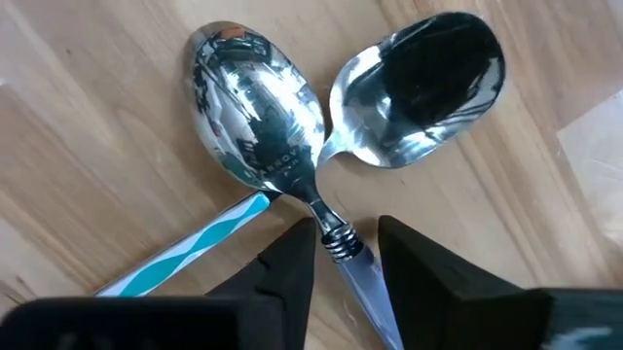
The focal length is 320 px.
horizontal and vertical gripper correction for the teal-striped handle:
6 centimeters left; 1 centimeter down
